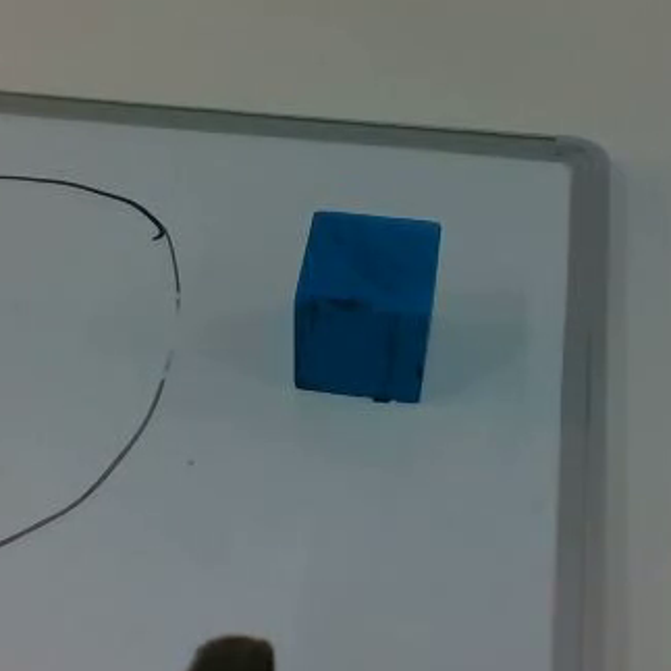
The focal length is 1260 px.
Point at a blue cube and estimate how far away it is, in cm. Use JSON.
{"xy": [366, 306], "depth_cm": 45.2}
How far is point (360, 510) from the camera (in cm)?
45.6
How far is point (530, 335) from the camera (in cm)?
51.3
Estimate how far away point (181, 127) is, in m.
0.602
